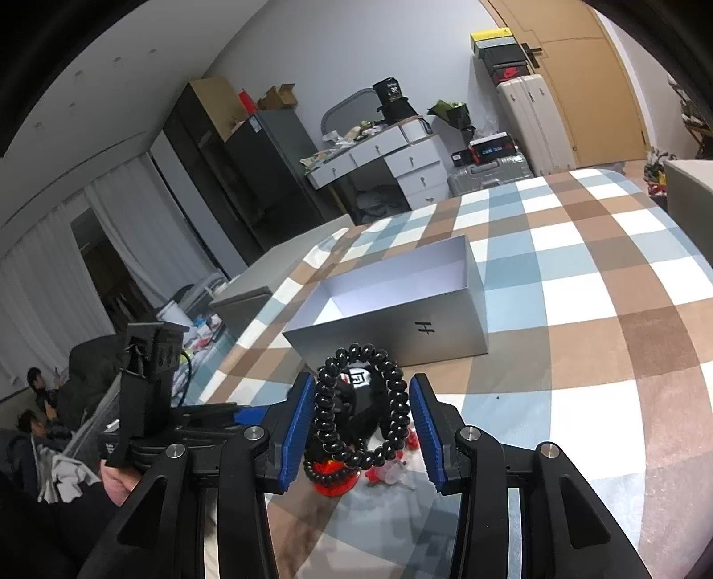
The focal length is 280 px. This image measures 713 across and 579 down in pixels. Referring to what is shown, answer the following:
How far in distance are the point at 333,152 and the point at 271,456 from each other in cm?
203.5

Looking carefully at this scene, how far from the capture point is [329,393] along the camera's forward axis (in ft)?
0.389

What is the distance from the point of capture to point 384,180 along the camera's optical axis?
2093mm

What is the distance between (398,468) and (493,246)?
0.289m

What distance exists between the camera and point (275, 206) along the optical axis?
2169 mm

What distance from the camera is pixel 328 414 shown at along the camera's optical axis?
116mm

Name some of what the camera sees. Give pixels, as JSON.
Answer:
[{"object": "black coil bracelet", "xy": [361, 405]}]

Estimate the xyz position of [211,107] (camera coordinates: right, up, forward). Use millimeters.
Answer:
(-1423, 1880, 1747)

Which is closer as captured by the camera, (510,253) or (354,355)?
(354,355)

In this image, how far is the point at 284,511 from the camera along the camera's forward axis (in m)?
0.161

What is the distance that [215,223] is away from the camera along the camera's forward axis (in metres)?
2.649

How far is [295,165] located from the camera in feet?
6.238

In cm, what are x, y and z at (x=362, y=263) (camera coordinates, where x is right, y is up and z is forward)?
(-0.3, 8.5, 51.0)

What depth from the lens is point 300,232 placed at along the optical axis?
227.9 cm

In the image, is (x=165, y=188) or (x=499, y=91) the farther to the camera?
(x=165, y=188)

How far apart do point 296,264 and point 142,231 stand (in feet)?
10.508

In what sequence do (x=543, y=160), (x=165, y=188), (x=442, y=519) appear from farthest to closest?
(x=165, y=188), (x=543, y=160), (x=442, y=519)

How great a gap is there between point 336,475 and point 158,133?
371.4 cm
